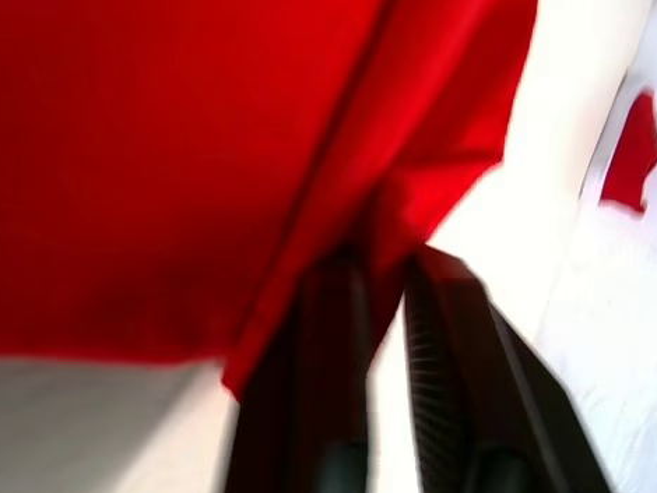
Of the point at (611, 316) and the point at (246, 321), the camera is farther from the point at (611, 316).
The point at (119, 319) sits 7 cm from the camera.
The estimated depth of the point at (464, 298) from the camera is 7 cm.
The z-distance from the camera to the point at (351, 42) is 9 cm.
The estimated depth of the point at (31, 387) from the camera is 7 cm.
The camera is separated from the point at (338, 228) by 9 cm.
